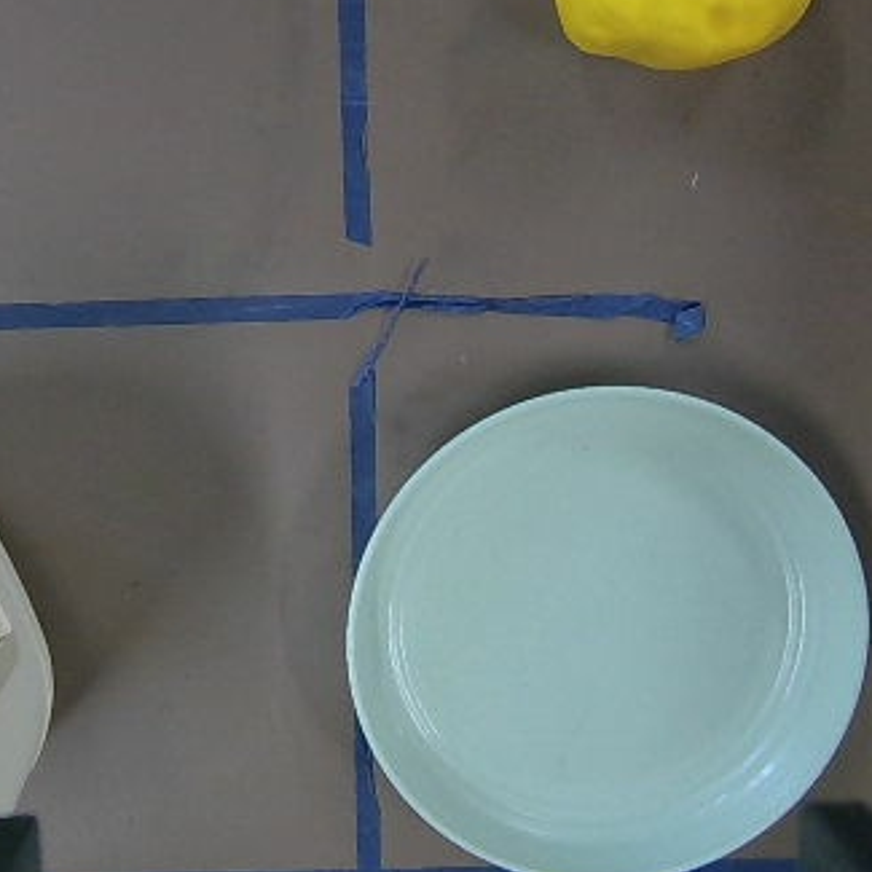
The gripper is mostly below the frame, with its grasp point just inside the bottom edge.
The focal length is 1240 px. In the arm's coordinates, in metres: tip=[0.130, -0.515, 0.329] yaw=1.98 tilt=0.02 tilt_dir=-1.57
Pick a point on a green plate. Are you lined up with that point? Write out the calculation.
Green plate: at (610, 607)
Spot straight below the gripper: (366, 460)
Error right in the picture ~ 0.096 m
Error up in the picture ~ -0.060 m
Picture right, in the arm's axes = (cos(yaw), sin(yaw)) = (cos(1.98), sin(1.98)) = (-0.398, 0.917)
Picture up, in the arm's axes = (-sin(yaw), cos(yaw)) = (-0.917, -0.398)
Move = error right * picture right + error up * picture up = 0.096 * (-0.398, 0.917) + (-0.060) * (-0.917, -0.398) = (0.017, 0.112) m
Target = tip + move = (0.130, -0.515) + (0.017, 0.112) = (0.147, -0.403) m
Length of the move = sqrt(0.017**2 + 0.112**2) = 0.113 m
Lined up (within 0.02 m)? 0.113 >= 0.02, so no
